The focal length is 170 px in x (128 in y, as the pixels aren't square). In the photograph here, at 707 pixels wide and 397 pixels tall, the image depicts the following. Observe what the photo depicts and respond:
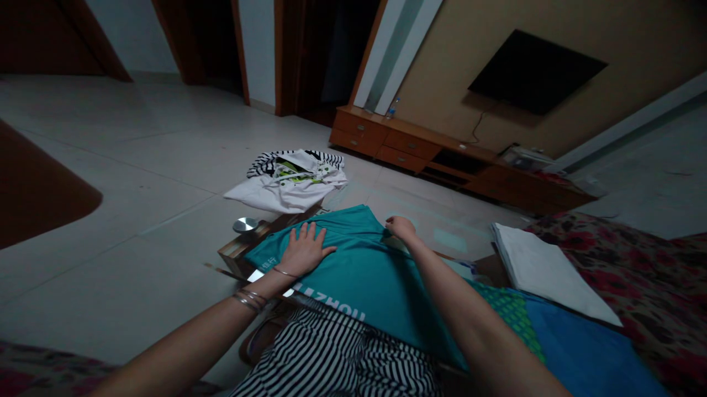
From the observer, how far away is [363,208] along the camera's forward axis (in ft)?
1.823

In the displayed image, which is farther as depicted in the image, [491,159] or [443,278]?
[491,159]

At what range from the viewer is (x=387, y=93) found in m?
1.630

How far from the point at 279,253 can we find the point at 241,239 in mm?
167

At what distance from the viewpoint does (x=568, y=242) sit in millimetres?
891

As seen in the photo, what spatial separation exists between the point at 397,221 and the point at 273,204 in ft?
1.102

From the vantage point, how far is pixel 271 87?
1878mm

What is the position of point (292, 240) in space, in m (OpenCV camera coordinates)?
(-0.146, 0.111, 0.394)

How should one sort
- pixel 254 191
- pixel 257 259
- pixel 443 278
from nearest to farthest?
pixel 443 278 → pixel 257 259 → pixel 254 191

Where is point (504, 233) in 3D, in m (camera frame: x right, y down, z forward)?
(0.577, 0.150, 0.669)

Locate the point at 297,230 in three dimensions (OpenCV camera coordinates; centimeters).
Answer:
(-14.6, 8.5, 42.9)

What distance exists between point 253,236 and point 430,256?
0.452 metres

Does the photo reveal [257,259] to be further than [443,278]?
Yes

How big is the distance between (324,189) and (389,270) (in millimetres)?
356

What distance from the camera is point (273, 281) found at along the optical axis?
0.935 feet

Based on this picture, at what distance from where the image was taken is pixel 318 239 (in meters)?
0.412

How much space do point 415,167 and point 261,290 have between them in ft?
5.973

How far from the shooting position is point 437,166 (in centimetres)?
172.5

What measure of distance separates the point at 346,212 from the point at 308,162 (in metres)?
0.245

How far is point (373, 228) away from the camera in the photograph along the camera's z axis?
502 mm

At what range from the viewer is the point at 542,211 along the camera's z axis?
1.907 metres

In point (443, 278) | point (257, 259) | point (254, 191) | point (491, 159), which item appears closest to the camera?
point (443, 278)
